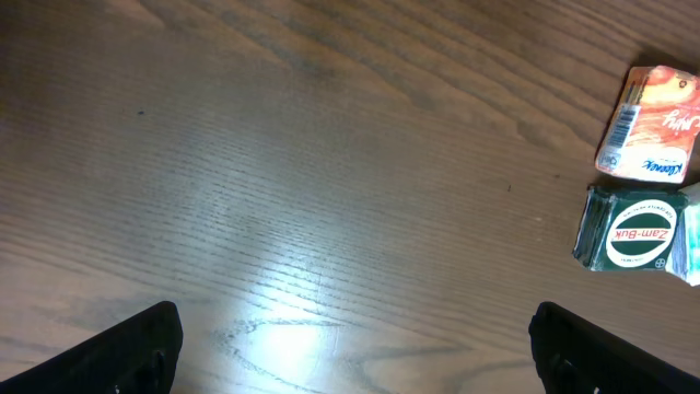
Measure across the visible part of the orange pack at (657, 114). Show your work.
Real size ≈ 7.2 cm
Endpoints: (636, 178), (672, 69)
Size in pixels = √((672 - 636)² + (178 - 69)²) = 115 px
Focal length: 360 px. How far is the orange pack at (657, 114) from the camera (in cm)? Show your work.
Depth = focal length × real size / size in pixels = 360 × 7.2 / 115 = 22.5 cm
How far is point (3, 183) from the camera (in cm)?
23.6
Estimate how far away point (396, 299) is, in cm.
29.1
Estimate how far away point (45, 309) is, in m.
0.266
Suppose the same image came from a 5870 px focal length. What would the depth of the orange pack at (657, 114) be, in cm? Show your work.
Depth = focal length × real size / size in pixels = 5870 × 7.2 / 115 = 367.5 cm
